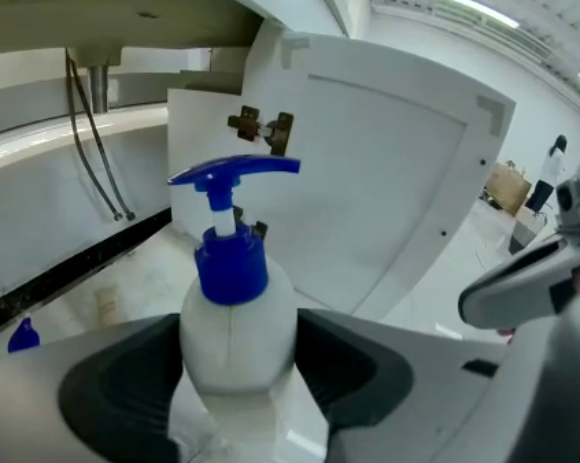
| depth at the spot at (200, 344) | 70 mm |
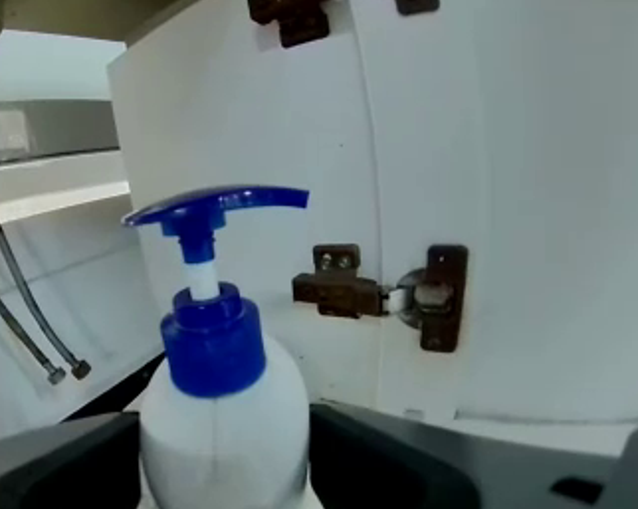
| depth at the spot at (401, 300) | 169 mm |
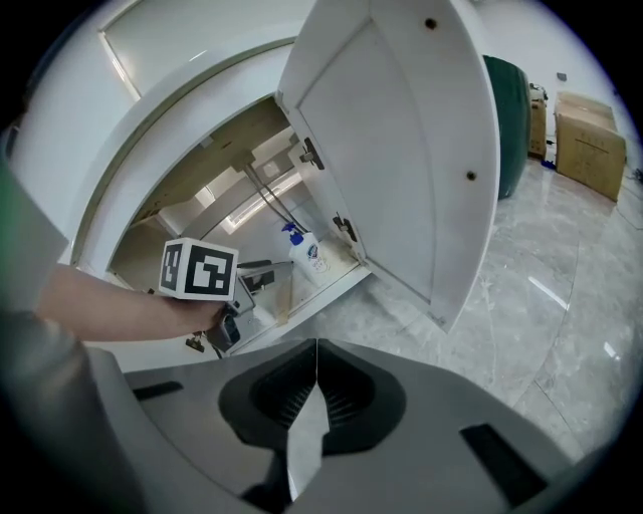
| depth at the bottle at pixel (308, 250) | 384 mm |
